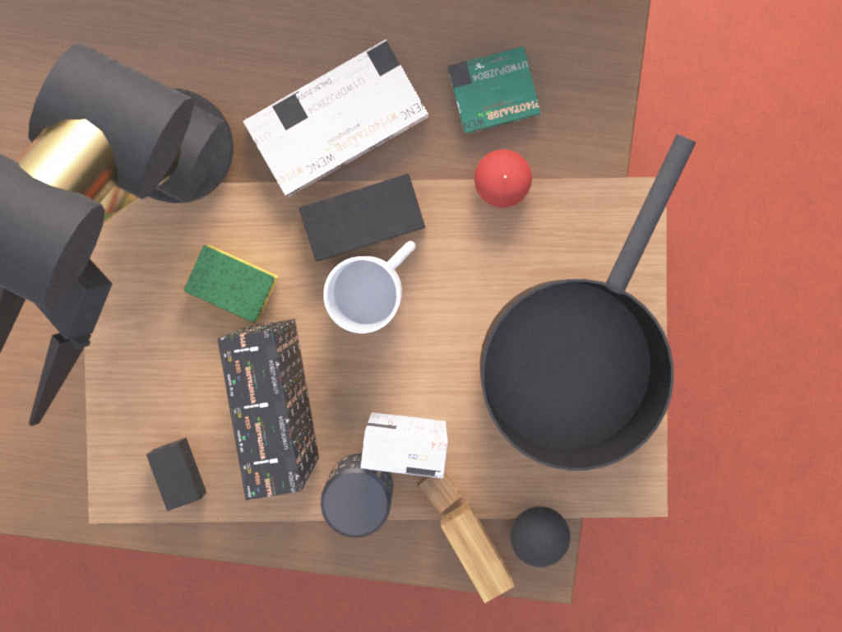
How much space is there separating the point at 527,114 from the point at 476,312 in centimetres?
22.5

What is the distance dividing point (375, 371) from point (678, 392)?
2.519ft

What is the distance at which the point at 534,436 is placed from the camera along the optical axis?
1.48 meters

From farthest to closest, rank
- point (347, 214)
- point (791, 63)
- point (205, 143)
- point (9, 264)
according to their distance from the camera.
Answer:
point (791, 63) → point (347, 214) → point (205, 143) → point (9, 264)

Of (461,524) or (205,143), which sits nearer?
(205,143)

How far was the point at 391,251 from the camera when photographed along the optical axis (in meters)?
1.48

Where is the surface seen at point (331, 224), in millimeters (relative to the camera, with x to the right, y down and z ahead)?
(-97, -99, 1431)

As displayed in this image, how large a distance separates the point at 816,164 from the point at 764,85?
14.8 cm

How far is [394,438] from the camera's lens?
1322mm

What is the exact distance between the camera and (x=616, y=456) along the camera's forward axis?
4.545 ft

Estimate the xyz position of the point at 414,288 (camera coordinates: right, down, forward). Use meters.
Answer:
(-0.008, -0.031, 1.479)

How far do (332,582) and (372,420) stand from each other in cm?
76.4

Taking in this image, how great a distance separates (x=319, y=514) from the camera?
4.894 ft

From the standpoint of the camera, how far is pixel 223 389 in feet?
4.87

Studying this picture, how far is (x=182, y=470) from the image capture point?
1445mm

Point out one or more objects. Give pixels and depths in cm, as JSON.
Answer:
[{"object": "block", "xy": [176, 474], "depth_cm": 144.5}]

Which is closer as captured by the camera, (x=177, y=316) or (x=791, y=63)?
(x=177, y=316)

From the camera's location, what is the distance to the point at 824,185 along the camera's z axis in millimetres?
2079
